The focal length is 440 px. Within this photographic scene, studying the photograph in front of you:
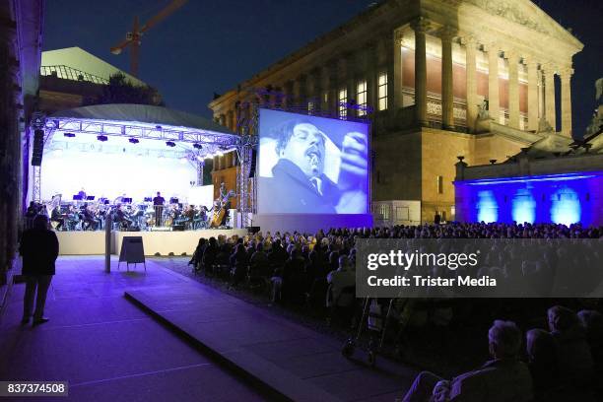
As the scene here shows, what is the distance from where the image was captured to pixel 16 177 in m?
12.8

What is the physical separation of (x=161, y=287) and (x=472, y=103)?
105 feet

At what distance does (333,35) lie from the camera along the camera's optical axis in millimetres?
39125

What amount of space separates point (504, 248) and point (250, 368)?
556 cm

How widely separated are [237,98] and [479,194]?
1364 inches

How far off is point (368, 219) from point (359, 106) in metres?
6.68

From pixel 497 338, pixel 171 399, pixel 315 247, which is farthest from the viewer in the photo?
pixel 315 247

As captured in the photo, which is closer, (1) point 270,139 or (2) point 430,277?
(2) point 430,277

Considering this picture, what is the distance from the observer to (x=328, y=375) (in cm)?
460

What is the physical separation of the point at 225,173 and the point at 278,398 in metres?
57.5

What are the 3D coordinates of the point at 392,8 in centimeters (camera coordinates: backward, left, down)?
(-3359, -701, -1482)

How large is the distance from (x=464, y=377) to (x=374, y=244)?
228 inches

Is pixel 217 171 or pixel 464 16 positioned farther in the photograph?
pixel 217 171

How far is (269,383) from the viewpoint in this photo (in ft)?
14.0

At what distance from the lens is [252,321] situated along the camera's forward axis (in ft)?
22.5

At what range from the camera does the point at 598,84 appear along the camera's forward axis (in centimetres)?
3416

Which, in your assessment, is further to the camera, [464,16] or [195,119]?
[464,16]

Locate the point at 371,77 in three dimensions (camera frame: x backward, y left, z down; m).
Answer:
(-38.06, -6.14, -10.78)

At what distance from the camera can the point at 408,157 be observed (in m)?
32.7

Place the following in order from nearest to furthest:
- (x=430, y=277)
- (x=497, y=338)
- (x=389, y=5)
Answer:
(x=497, y=338) < (x=430, y=277) < (x=389, y=5)

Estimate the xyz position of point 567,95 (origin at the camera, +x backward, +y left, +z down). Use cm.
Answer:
(-4216, -2564, -1023)

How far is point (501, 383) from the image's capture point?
2.56 metres

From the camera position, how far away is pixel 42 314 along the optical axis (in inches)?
267
